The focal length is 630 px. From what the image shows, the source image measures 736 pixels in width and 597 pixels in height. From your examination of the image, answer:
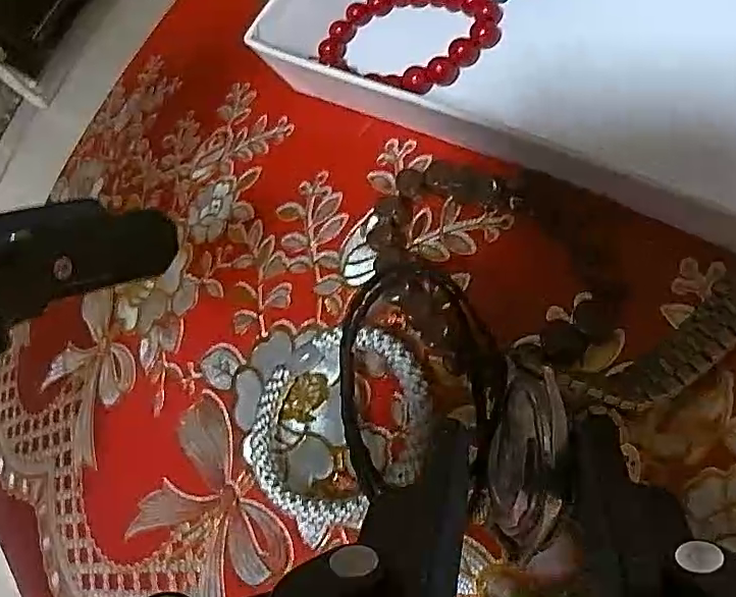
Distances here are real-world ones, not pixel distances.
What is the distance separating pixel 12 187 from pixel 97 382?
2.705m

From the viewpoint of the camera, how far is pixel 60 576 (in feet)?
0.746

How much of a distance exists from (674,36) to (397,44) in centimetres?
9.8

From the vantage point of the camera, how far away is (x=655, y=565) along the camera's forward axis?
0.244ft

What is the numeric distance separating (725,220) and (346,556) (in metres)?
0.098

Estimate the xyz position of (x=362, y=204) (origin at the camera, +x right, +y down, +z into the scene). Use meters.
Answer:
(-0.002, -0.029, 0.197)

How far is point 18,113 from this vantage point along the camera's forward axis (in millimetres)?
2791

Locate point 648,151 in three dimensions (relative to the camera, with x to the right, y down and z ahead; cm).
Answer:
(7.2, -3.9, 14.8)

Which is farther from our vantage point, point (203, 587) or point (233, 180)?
point (233, 180)

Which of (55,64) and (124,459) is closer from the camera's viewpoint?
(124,459)

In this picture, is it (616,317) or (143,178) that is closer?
(616,317)

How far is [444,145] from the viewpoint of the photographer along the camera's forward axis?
187 mm

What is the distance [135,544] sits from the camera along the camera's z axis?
0.676ft

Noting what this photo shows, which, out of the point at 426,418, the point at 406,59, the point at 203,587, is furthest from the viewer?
the point at 406,59

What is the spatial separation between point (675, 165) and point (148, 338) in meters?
0.194

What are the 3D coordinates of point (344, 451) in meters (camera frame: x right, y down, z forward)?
(-0.007, 0.042, 0.170)

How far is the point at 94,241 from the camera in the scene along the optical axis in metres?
0.147

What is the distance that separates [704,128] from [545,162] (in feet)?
0.143

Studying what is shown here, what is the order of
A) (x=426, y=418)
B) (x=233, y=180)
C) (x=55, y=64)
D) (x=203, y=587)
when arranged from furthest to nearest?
1. (x=55, y=64)
2. (x=233, y=180)
3. (x=203, y=587)
4. (x=426, y=418)

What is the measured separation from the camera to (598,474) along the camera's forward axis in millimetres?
97

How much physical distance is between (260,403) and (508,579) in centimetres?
9.3

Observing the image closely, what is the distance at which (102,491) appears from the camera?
0.225 m

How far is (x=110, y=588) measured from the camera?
0.207 metres
